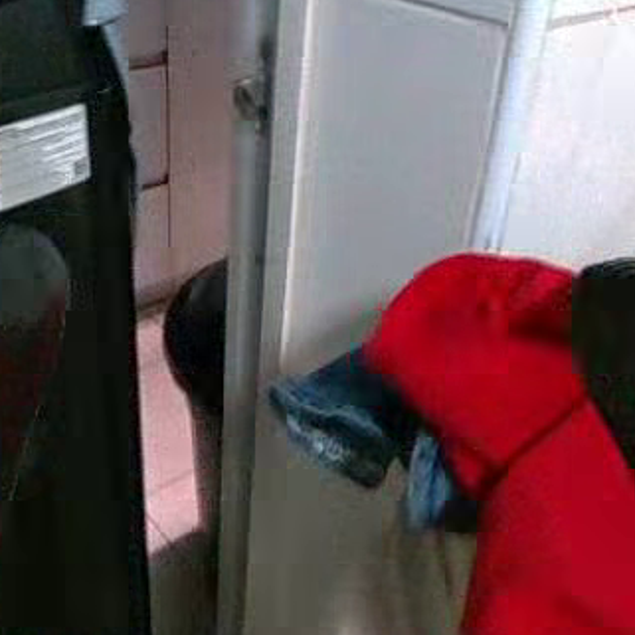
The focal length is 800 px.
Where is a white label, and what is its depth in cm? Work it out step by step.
Position in the image: (34, 153)
Endpoints: (27, 120), (48, 194)
Size in the image = √((48 - 27)² + (194 - 120)²) = 77 px
Actual size ≈ 4.1 cm
Distance = focal length × actual size / size in the image = 800 × 4.1 / 77 = 42.6 cm
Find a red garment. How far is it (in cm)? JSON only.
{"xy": [515, 432], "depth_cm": 23.8}
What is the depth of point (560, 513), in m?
0.214
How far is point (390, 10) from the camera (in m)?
0.352
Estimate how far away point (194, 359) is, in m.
0.766
